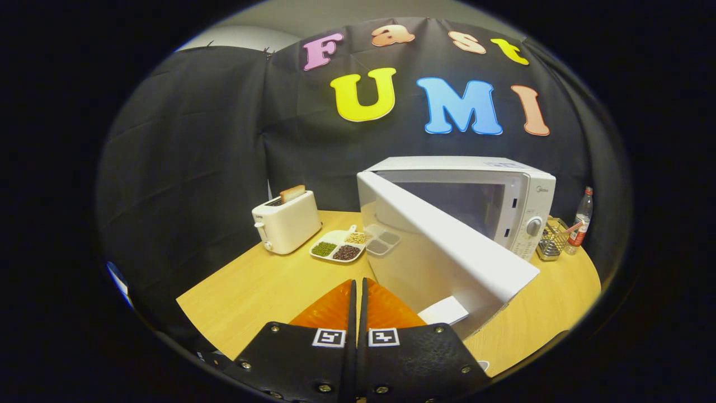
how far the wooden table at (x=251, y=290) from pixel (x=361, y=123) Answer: about 787 mm
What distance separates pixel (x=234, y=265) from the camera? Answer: about 448 mm
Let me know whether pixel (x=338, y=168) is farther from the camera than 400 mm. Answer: yes
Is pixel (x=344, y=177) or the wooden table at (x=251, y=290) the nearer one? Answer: the wooden table at (x=251, y=290)
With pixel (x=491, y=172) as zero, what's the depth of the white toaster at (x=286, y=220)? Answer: about 228 mm
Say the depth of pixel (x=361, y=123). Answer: about 707 mm
